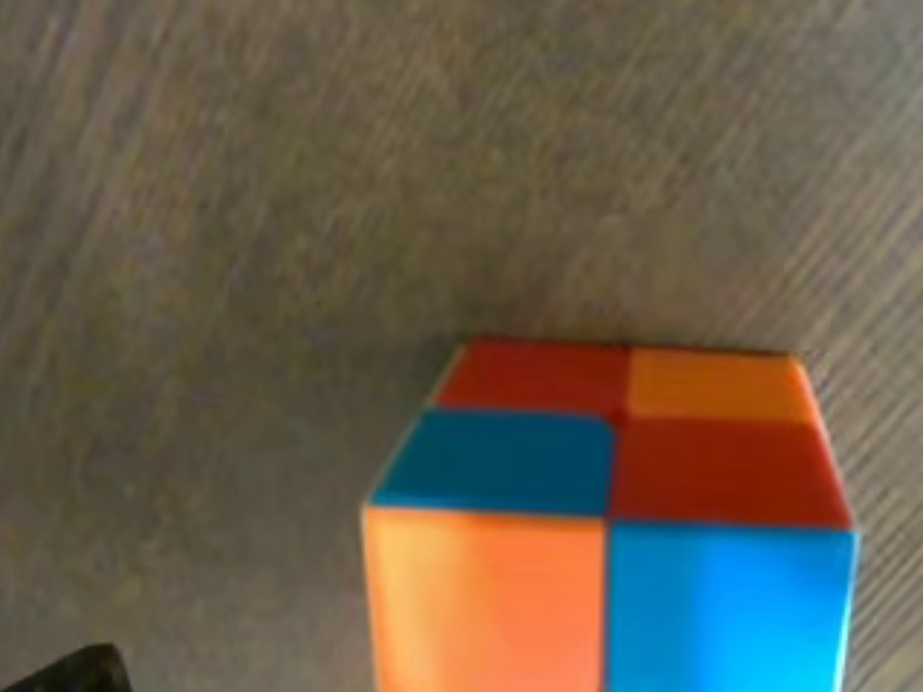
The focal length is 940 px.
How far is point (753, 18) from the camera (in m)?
0.122
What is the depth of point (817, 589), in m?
0.093
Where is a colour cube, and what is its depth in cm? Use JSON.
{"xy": [609, 531], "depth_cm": 9.3}
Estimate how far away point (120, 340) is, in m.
0.145
